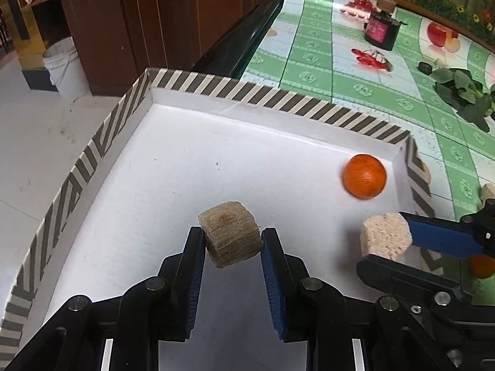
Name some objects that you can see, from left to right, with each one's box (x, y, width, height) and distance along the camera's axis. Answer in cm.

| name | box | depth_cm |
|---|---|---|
| white plastic bucket | [43, 37, 48, 64] | 123.7 |
| orange fruit | [342, 154, 45, 45] | 15.9 |

